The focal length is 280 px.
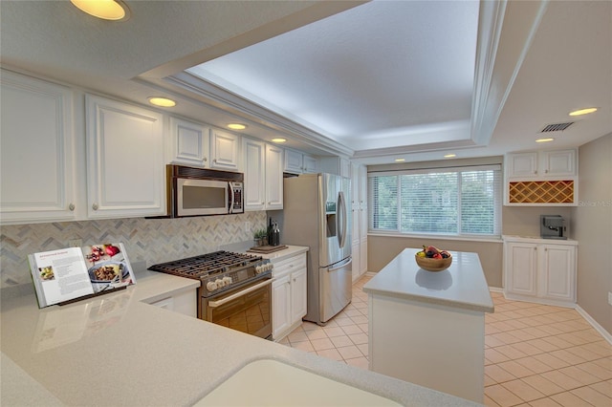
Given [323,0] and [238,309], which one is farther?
[238,309]

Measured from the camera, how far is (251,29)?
43.8 inches

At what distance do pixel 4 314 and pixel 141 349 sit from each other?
3.09 feet

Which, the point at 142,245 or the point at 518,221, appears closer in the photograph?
the point at 142,245

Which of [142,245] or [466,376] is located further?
[142,245]

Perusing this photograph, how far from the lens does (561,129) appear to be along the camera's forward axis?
8.87 feet

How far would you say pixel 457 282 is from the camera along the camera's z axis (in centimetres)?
202

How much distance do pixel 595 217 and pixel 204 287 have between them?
167 inches

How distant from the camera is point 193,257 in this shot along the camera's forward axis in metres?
2.60

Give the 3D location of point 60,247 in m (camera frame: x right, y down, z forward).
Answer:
(-1.59, 0.29, 1.79)

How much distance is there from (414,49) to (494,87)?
59 cm

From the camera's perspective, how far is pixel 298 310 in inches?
124

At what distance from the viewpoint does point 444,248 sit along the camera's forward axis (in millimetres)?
4801

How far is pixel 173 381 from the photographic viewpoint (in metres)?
0.81

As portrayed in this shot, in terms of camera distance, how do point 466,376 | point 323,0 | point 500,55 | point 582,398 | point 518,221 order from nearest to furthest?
1. point 323,0
2. point 500,55
3. point 466,376
4. point 582,398
5. point 518,221

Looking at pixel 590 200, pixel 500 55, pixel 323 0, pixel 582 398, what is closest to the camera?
pixel 323 0

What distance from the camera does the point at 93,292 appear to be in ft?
5.33

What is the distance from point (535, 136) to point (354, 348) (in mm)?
3003

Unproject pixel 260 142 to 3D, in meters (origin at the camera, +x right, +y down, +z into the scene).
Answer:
(-0.50, -0.67, 3.04)

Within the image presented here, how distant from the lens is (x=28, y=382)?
81 cm

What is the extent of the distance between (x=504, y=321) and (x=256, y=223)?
3.27 meters

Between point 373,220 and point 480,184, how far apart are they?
6.34 feet

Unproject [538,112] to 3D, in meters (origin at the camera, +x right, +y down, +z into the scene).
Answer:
(1.82, -0.72, 2.17)
